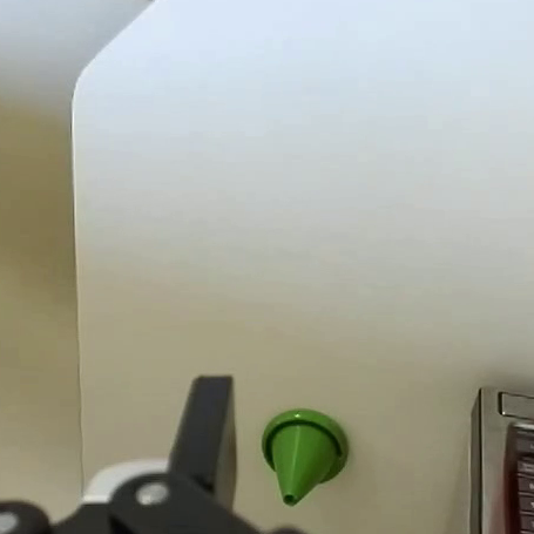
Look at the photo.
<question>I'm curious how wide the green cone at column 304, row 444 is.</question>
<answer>The green cone at column 304, row 444 is approximately 6.3 centimeters in width.</answer>
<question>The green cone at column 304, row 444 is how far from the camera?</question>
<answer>Looking through the camera, the green cone at column 304, row 444 is about 67.4 centimeters away.</answer>
